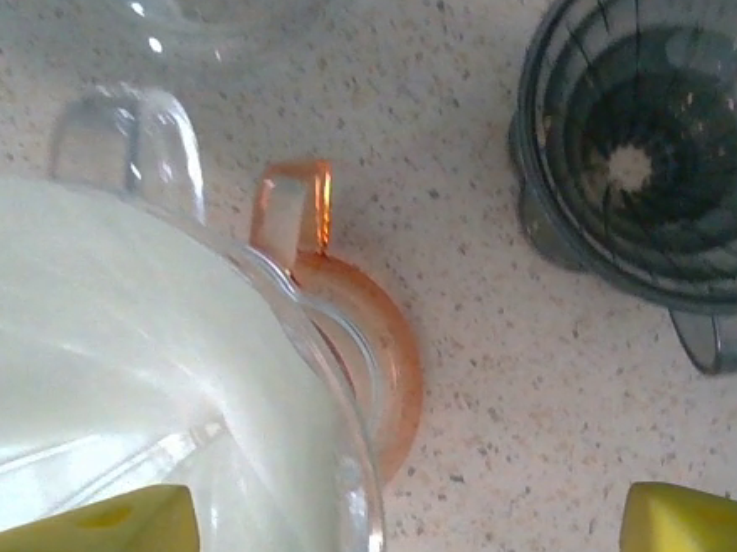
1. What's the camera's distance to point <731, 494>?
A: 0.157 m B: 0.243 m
B
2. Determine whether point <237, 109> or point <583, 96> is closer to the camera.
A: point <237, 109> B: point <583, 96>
B
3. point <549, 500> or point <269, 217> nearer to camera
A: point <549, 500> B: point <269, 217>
B
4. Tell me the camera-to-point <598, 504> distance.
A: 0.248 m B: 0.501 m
A
